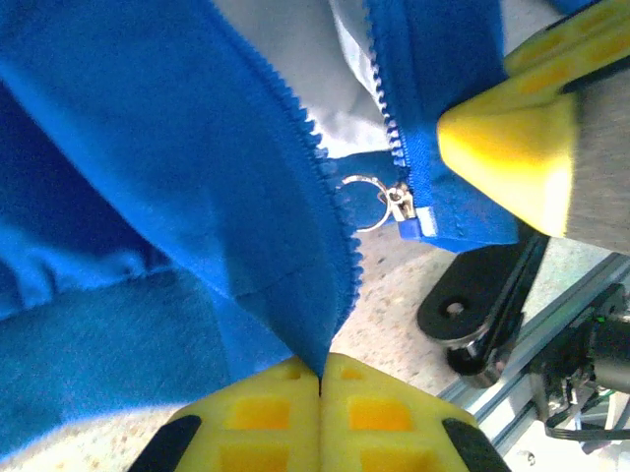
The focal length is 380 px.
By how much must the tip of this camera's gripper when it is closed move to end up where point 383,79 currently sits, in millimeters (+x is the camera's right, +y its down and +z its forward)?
(18, -78, 13)

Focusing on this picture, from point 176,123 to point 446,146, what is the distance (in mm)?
74

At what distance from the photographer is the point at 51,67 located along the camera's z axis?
0.102m

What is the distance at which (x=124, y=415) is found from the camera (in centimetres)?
14.0

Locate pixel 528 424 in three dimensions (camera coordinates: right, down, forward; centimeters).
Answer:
(17.2, 15.2, 30.5)

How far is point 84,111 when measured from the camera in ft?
0.342

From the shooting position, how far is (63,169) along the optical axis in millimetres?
120

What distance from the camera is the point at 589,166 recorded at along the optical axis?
7.7cm

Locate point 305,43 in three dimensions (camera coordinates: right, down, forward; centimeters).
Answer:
(-0.4, -9.1, 18.2)

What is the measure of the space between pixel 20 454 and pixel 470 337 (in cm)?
19.8

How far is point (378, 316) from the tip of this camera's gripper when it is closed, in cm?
12.8

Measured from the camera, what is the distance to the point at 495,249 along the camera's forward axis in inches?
9.67

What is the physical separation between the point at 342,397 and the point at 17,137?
0.116m

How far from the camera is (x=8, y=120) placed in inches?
4.28

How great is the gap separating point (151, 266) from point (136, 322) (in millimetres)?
20

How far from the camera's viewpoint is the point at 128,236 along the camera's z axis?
0.440ft

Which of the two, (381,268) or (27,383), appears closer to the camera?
(27,383)

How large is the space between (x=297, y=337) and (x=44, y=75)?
0.097 m

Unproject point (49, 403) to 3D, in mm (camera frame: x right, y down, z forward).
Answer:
(-88, 56, 125)

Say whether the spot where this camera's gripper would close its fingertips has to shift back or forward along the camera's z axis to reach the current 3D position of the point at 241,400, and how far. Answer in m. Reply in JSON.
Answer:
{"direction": "back", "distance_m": 0.022}

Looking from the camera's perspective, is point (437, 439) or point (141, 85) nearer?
point (437, 439)

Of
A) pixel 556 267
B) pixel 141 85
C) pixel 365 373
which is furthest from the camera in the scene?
pixel 556 267

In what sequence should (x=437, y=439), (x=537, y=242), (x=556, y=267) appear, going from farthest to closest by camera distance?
(x=556, y=267), (x=537, y=242), (x=437, y=439)

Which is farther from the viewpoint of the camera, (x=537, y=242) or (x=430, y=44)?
(x=537, y=242)

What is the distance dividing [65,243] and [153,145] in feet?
0.162

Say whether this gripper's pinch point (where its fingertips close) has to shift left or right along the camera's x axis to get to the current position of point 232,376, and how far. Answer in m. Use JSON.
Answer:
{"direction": "left", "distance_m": 0.035}

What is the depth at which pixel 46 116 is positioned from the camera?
0.349 feet
